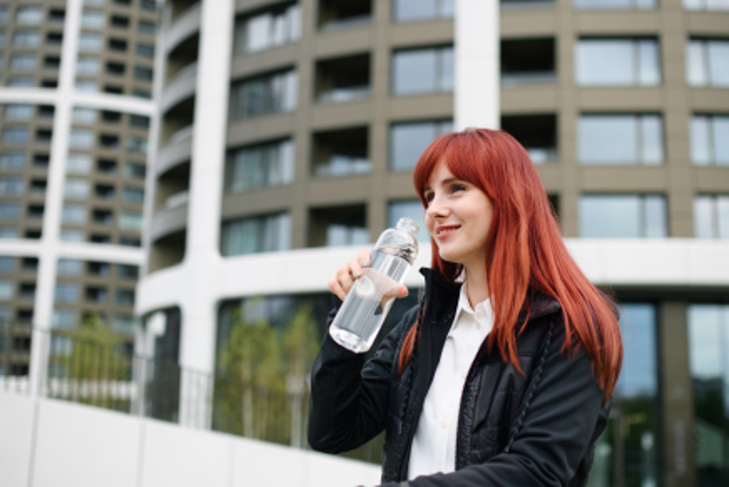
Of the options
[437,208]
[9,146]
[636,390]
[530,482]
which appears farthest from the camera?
[9,146]

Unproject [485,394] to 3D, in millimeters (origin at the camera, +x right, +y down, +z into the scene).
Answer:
(283, 351, 1735)

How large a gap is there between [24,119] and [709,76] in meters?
54.0

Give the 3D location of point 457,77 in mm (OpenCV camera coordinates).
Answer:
(3175, -5644, 25497)

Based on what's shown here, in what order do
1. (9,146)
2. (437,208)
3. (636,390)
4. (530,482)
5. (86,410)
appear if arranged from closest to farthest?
(530,482) < (437,208) < (86,410) < (636,390) < (9,146)

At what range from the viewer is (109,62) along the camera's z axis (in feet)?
218

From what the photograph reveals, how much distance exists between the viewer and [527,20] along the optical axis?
2559 cm

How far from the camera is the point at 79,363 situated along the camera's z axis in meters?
10.3

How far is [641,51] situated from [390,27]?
8.78 m

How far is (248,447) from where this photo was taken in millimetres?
11629

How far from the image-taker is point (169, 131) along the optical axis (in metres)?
34.2

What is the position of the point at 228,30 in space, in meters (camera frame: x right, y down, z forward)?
(-5.41, -8.45, 30.16)

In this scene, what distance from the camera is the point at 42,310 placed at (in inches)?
2288

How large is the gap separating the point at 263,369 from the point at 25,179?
4552cm

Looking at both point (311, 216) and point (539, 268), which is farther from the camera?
point (311, 216)

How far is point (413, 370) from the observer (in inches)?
75.6

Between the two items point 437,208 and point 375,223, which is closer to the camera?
point 437,208

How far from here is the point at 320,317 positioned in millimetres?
25777

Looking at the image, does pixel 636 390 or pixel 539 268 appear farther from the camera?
pixel 636 390

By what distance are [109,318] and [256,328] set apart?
141 feet

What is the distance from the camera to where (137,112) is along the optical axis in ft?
215

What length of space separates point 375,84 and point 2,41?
46.4 meters

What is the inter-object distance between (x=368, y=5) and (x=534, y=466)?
30.5 metres
